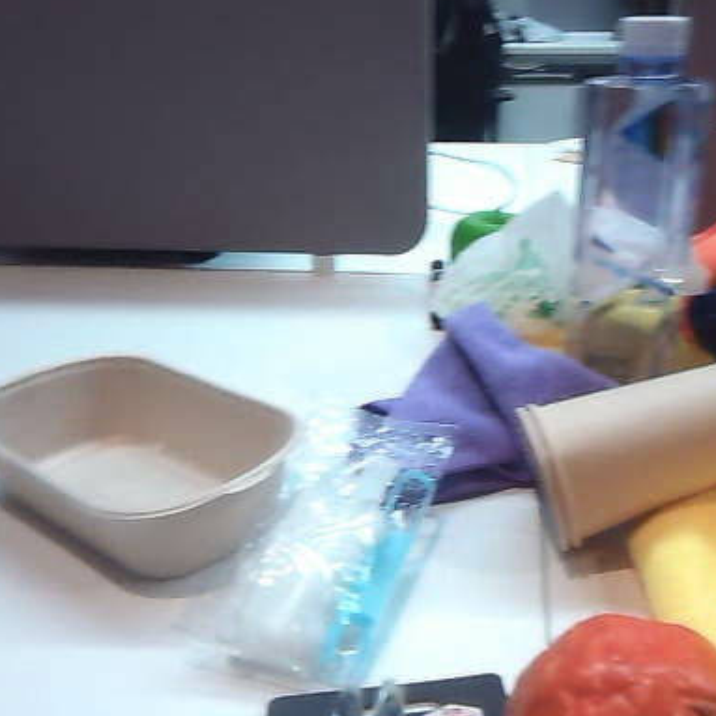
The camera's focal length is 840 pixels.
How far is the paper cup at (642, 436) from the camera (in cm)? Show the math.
True size ~ 5.6 cm
Opposite edges: (629, 385), (661, 504)
Size in the image = sqrt((661 - 629)**2 + (504 - 385)**2) = 123 px
Distance = focal length * true size / size in the image = 840 * 5.6 / 123 = 38.2 cm
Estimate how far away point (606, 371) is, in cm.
47.1
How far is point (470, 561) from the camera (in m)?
0.401
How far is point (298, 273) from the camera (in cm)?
78.9
